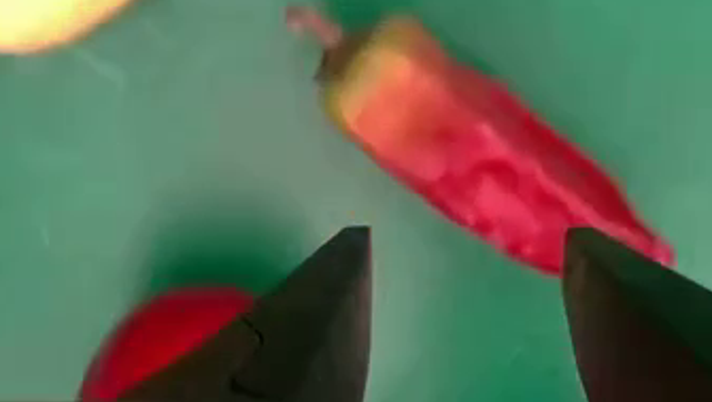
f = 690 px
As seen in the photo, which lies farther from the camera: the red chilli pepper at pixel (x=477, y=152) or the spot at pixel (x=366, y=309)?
red chilli pepper at pixel (x=477, y=152)
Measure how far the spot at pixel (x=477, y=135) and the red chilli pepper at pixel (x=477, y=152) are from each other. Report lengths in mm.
5
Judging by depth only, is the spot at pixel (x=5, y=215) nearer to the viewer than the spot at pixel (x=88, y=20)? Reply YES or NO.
NO
